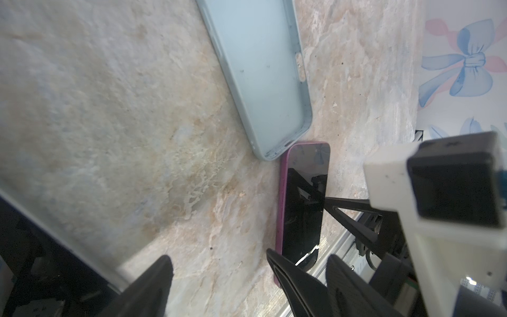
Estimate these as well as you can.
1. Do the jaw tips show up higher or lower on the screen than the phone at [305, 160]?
Lower.
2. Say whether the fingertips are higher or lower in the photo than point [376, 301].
Higher.
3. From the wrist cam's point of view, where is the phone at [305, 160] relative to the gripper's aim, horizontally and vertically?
Right 6.0 centimeters / up 0.8 centimeters.
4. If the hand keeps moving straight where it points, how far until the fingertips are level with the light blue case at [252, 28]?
9.6 centimeters.
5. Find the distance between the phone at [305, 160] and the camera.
18.1 centimeters.
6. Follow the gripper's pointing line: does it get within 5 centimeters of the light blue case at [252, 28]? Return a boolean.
False
